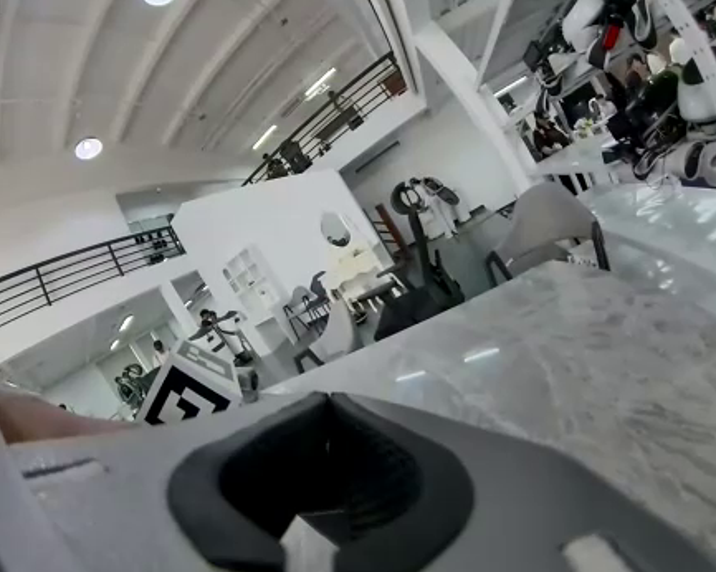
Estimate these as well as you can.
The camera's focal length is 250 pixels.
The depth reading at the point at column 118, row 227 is 400 centimetres.
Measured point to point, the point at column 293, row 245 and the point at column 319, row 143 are 269 centimetres apart.
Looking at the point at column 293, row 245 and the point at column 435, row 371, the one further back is the point at column 293, row 245.
